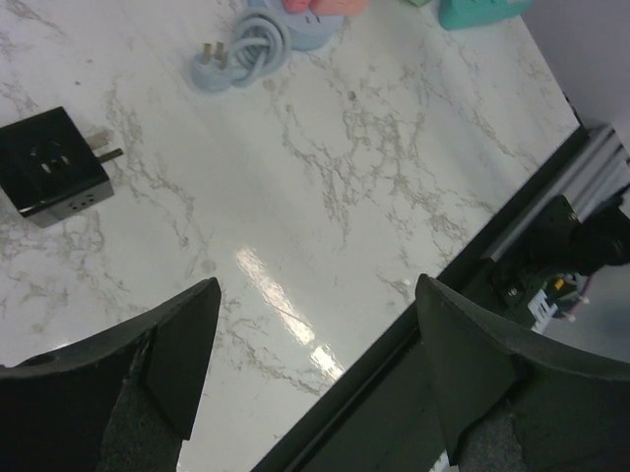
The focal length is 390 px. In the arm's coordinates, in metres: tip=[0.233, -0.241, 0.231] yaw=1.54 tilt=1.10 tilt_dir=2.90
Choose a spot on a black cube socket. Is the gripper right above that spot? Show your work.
Black cube socket: at (53, 177)
Spot straight below the gripper: (223, 298)
Error right in the picture ≈ -0.126 m
Error up in the picture ≈ 0.078 m
Picture right, in the arm's axes = (cos(yaw), sin(yaw)) = (cos(1.54), sin(1.54)) = (0.031, 1.000)
Picture up, in the arm's axes = (-sin(yaw), cos(yaw)) = (-1.000, 0.031)
Move = error right × picture right + error up × picture up = -0.126 × (0.031, 1.000) + 0.078 × (-1.000, 0.031) = (-0.082, -0.124) m
Goal = tip + move = (0.233, -0.241) + (-0.082, -0.124) = (0.151, -0.365) m
Distance to move = √((-0.082)² + (-0.124)²) = 0.149 m
Lined up (within 0.02 m)? 0.149 ≥ 0.02, so no
